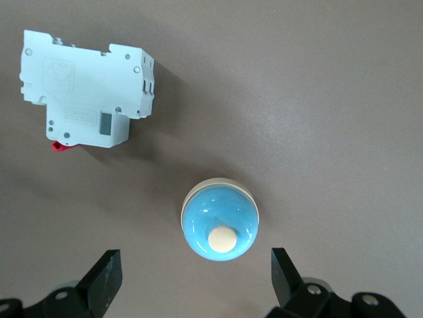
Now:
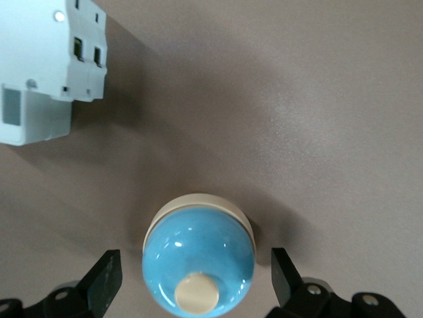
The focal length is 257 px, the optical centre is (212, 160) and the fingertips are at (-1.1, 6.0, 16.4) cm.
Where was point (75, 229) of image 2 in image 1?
[132, 205]
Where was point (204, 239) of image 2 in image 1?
[225, 205]
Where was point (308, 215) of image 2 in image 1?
[293, 191]
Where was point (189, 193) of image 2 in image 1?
[212, 177]
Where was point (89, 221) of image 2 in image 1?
[142, 199]
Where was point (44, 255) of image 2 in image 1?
[111, 223]
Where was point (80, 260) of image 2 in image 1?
[135, 226]
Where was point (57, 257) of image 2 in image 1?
[120, 223]
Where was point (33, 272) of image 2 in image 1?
[102, 235]
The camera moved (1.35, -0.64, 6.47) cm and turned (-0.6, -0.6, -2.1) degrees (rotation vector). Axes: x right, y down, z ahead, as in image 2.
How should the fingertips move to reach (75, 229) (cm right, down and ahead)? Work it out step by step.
In image 1: (132, 205)
Lens distortion: small
With the camera's turn undone = (132, 205) rotated by (0.6, 0.6, 2.1) degrees = (134, 199)
Shift in x = 134 − 75 = 59 px
Pixels from centre = 134 − 212 = -78 px
Depth = (focal length × move right − pixels from centre × move ahead) / shift = (257 × 1.35 − (-78) × 6.47) / 59 = (346.95 − (-504.66)) / 59 = 851.61 / 59 = 14.4 cm
Right of the camera = (x − centre x) × depth / focal length = (75 − 212) × 14.4 / 257 = -7.7 cm
Down from the camera = (y − centre y) × depth / focal length = (229 − 160) × 14.4 / 257 = 3.9 cm
From the fingertips = (right, down, depth) − fingertips = (-7.7, 3.9, 14.4) − (-1.1, 6.0, 16.4) = (-6.6, -2.1, -2.0) cm
Would the fingertips close on that exact spot? no
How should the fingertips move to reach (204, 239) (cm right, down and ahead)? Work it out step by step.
In image 1: (225, 205)
Lens distortion: small
With the camera's turn undone = (225, 205) rotated by (0.6, 0.6, 2.1) degrees = (226, 203)
Shift in y = 203 − 239 = -36 px
Pixels from centre = 203 − 160 = 43 px
Depth = (focal length × move down − pixels from centre × move ahead) / shift = (257 × (-0.64) − 43 × 6.47) / (-36) = (-164.48 − 278.21) / (-36) = -442.69 / (-36) = 12.3 cm
Right of the camera = (x − centre x) × depth / focal length = (204 − 212) × 12.3 / 257 = -0.4 cm
Down from the camera = (y − centre y) × depth / focal length = (239 − 160) × 12.3 / 257 = 3.8 cm
From the fingertips = (right, down, depth) − fingertips = (-0.4, 3.8, 12.3) − (-1.1, 6.0, 16.4) = (0.7, -2.2, -4.1) cm
Would the fingertips close on that exact spot? no
